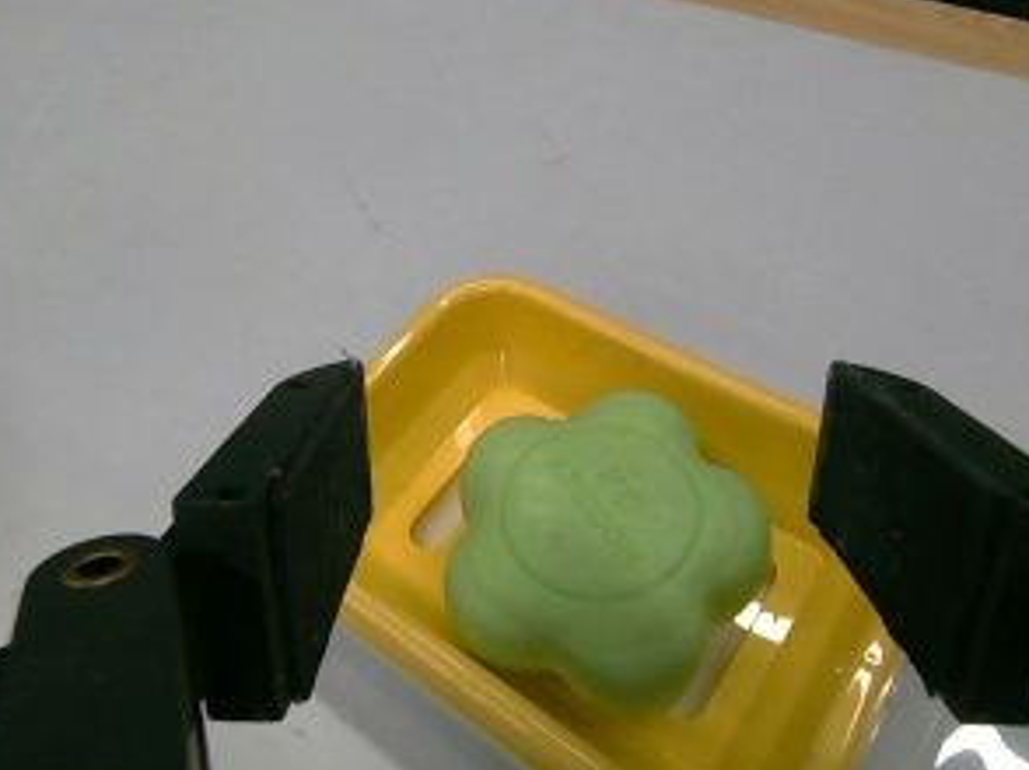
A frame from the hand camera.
Width across the green flower-shaped soap, please. Give it in cm.

The real-world width of the green flower-shaped soap is close to 6.0 cm.

The yellow dish near x=505, y=351 and the green flower-shaped soap near x=614, y=551: distance? Give it in cm.

The distance separating the yellow dish near x=505, y=351 and the green flower-shaped soap near x=614, y=551 is roughly 8.2 cm.

Hey, which is nearer the camera, the yellow dish or the green flower-shaped soap?

Measured from the camera, the closer of the yellow dish and the green flower-shaped soap is the green flower-shaped soap.

